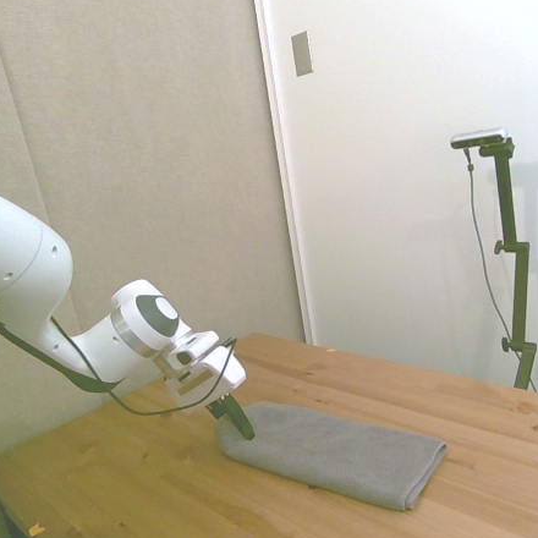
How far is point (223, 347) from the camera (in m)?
0.834
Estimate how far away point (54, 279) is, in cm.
57.5
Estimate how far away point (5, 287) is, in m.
0.540
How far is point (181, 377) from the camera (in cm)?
86.5
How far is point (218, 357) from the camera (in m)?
0.816
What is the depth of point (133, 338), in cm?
74.2
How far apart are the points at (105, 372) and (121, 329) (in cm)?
7.2
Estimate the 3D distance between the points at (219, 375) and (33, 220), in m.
0.379
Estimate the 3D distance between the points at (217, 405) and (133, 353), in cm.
20.5
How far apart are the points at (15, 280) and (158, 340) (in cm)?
25.3
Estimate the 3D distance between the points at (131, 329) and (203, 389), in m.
0.188
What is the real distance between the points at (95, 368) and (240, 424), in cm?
26.8
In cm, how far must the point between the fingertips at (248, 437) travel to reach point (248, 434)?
1.9
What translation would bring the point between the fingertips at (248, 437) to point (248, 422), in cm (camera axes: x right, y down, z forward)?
0.1, -3.0, -0.9
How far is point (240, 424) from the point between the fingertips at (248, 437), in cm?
3.9
